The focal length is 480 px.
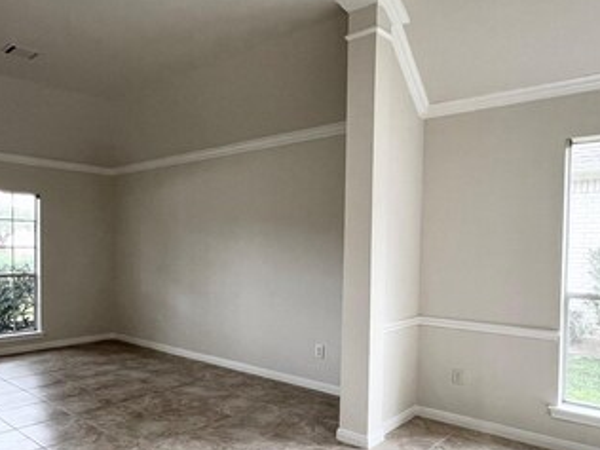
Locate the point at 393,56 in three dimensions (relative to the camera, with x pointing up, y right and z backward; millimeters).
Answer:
(1218, 631, -3819)

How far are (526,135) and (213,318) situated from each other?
365 cm

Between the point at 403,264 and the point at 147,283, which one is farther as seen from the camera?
the point at 147,283

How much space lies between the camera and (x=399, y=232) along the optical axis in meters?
3.94

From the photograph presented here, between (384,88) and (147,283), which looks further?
(147,283)

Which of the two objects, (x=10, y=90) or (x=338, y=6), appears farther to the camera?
(x=10, y=90)

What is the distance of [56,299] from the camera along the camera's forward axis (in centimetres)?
608

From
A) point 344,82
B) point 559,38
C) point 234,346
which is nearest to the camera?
point 559,38

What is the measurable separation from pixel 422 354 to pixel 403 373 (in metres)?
0.32

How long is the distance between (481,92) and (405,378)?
2321 mm

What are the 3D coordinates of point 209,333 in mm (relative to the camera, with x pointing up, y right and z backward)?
(-1348, -1149, -5671)

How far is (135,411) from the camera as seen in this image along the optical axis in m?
3.85

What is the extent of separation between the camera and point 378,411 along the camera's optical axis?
3586 mm

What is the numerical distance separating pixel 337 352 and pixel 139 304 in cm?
316

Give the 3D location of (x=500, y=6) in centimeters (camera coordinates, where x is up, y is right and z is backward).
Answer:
(139, 124, -354)

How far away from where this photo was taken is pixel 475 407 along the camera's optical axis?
401 cm

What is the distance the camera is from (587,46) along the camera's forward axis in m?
3.57

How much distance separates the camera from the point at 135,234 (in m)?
6.56

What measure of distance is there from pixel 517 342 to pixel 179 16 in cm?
356

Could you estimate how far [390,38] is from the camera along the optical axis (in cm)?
372

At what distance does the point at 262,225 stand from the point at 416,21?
96.7 inches

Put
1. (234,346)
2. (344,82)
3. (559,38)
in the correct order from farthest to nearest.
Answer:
(234,346), (344,82), (559,38)

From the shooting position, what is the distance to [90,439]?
3.20 m
